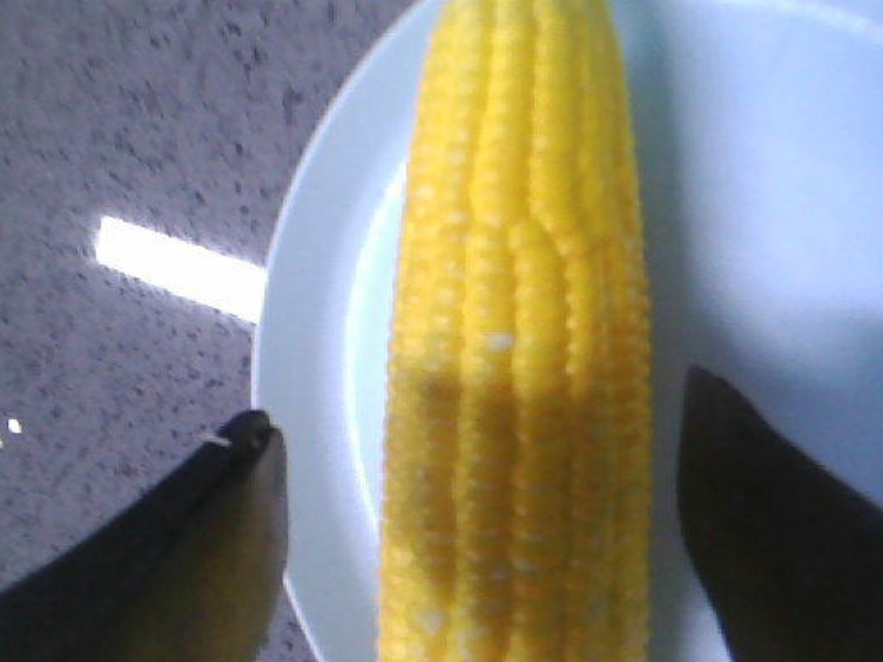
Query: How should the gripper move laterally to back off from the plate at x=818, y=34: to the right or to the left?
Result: left
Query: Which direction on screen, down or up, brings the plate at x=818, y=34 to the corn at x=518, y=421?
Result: down
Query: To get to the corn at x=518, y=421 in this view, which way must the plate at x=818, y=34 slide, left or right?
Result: left
